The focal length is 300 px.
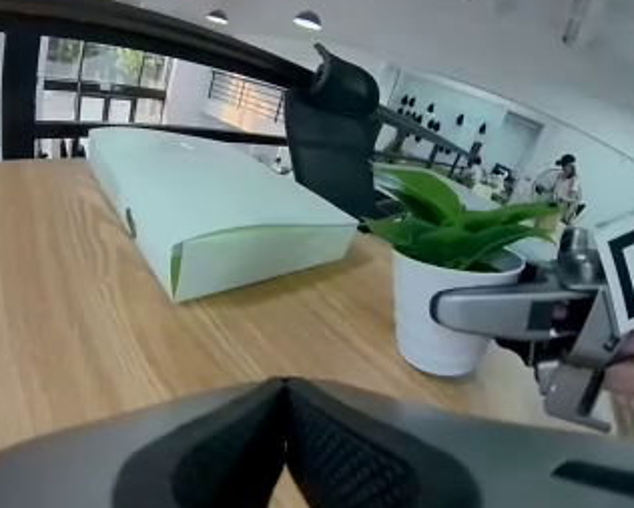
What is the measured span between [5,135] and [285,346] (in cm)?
57.9

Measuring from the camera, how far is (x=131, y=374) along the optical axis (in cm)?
16.0

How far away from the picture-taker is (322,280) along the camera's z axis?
0.337m

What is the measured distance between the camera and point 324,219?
0.324 meters

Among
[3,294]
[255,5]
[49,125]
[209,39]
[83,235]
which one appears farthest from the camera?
[255,5]

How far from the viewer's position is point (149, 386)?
0.159 m

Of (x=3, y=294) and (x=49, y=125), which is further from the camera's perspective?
(x=49, y=125)

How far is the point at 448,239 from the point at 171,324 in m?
0.214

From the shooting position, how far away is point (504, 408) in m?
0.254

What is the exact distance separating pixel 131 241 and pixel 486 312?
0.306 meters

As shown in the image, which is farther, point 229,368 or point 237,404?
point 229,368

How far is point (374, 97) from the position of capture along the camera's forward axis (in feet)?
2.920

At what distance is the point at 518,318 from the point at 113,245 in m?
0.334

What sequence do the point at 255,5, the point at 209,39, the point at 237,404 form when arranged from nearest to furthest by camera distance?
1. the point at 237,404
2. the point at 209,39
3. the point at 255,5

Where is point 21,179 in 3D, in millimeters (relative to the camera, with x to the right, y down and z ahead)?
(-375, -89, 271)

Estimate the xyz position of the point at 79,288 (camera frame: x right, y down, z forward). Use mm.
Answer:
(-183, 30, 193)

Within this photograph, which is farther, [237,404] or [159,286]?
[159,286]

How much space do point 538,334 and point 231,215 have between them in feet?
0.799

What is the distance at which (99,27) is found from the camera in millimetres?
344

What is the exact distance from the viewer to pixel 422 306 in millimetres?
218

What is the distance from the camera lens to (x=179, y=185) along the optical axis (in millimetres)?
270

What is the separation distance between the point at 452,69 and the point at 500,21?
3.710 ft

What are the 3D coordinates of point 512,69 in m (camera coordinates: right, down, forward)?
(3.223, -2.852, 3.976)
